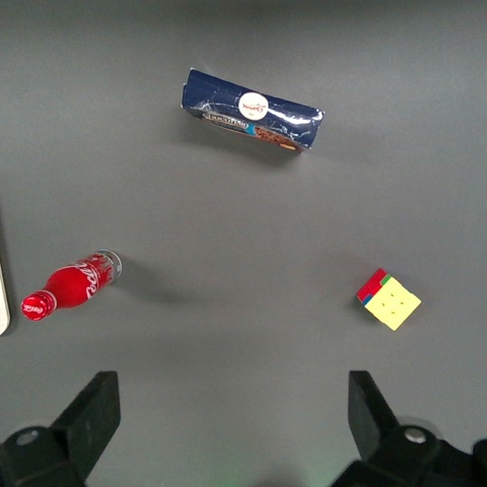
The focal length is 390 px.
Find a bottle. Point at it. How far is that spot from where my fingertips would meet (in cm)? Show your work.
Where the fingertips would meet: at (229, 378), depth ≈ 15.5 cm
Bottle: at (77, 281), depth ≈ 47.2 cm
Ahead = object depth − fingertip depth = 47.2 − 15.5 = 31.7 cm
Right of the fingertips ≈ -20.4 cm
Down from the fingertips ≈ -0.8 cm
Total distance = √(ahead² + right² + down²) = √(31.7² + (-20.4)² + (-0.8)²) = 37.7 cm
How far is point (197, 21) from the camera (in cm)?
52.8
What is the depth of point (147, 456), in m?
0.65
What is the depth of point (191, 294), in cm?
59.7
